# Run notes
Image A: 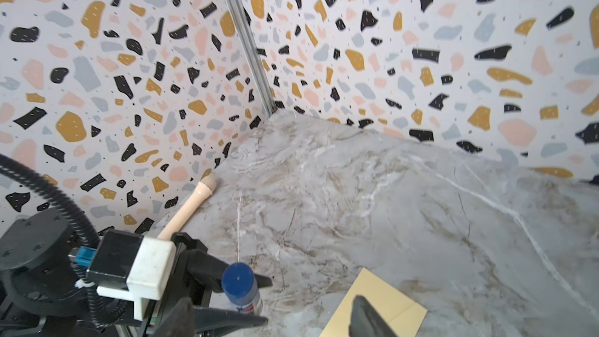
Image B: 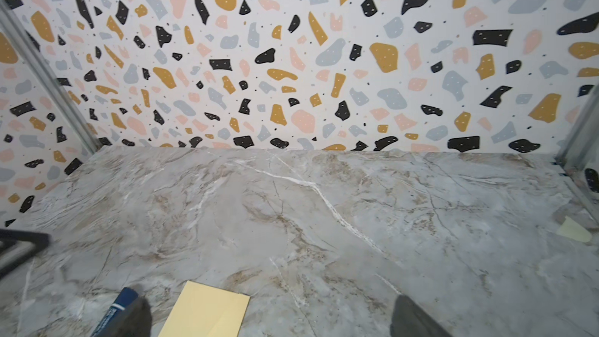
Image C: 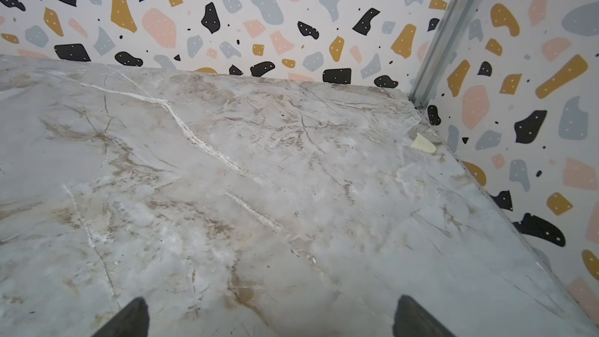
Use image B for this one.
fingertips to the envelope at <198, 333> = 31.4 centimeters
